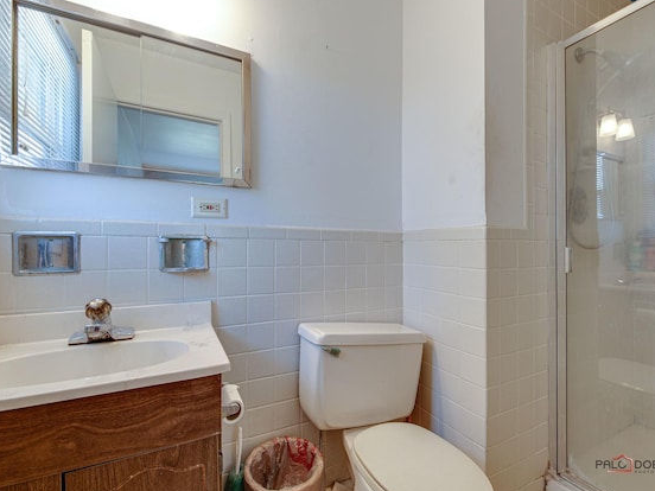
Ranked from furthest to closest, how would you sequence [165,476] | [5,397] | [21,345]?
1. [21,345]
2. [165,476]
3. [5,397]

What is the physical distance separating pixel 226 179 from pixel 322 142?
427 millimetres

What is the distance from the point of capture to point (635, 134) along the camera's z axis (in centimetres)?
118

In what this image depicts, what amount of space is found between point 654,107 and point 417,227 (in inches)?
38.5

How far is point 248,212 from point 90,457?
2.55 feet

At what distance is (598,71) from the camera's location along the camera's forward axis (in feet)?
4.09

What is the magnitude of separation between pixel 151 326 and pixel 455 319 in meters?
1.07

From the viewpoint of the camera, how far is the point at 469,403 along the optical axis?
1.10 m

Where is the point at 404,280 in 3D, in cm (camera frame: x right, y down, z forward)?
(36, 16, 141)

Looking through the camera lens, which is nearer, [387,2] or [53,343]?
[53,343]

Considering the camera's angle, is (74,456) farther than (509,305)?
No

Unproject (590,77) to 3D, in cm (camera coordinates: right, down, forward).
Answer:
(110, -70, 126)

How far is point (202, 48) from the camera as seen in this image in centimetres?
108

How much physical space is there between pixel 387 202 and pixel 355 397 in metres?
0.83

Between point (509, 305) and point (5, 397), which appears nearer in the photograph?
point (5, 397)

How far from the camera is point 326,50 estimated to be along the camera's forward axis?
128 centimetres

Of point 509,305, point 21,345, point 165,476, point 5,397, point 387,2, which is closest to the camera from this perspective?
point 5,397

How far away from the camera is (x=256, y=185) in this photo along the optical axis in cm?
115

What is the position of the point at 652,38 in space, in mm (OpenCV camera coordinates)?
(1229, -784, 1132)

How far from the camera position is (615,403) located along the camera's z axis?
124cm

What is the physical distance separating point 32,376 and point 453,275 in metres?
1.32

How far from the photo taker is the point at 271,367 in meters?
1.16

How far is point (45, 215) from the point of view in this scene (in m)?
0.89
